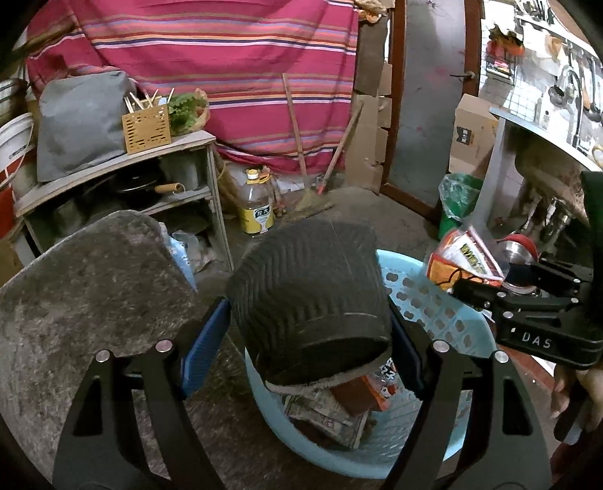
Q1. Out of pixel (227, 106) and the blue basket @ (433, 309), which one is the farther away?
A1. Pixel (227, 106).

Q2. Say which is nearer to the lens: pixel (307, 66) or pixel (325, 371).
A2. Pixel (325, 371).

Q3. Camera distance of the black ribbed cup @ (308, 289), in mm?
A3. Approx. 86 mm.

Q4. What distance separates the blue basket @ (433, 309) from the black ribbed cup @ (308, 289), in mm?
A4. Approx. 246 mm.

